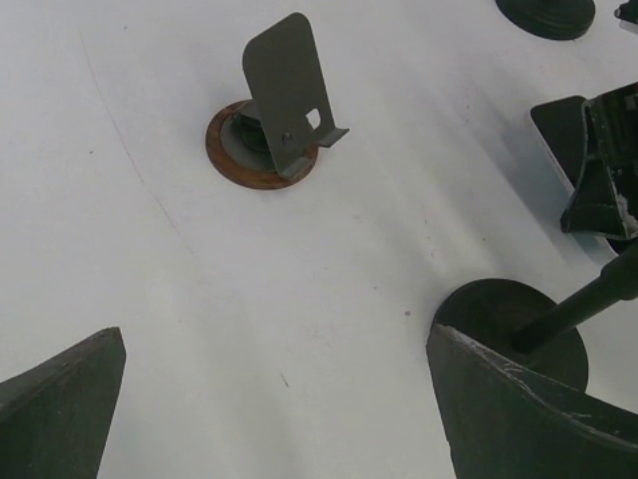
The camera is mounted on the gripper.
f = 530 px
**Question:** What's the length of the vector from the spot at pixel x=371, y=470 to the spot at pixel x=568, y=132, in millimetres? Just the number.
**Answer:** 348

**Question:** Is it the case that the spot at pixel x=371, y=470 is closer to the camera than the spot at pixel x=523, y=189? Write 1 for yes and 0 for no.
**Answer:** 1

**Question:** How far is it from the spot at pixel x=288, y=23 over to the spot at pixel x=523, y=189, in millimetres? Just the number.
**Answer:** 251

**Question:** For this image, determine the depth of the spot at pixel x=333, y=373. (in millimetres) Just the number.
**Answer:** 350

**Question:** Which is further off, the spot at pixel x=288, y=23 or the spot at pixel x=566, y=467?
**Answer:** spot at pixel x=288, y=23

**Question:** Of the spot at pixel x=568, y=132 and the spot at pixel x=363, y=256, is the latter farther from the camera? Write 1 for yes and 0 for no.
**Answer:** 0

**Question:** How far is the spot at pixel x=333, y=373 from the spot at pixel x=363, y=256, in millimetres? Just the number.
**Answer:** 96

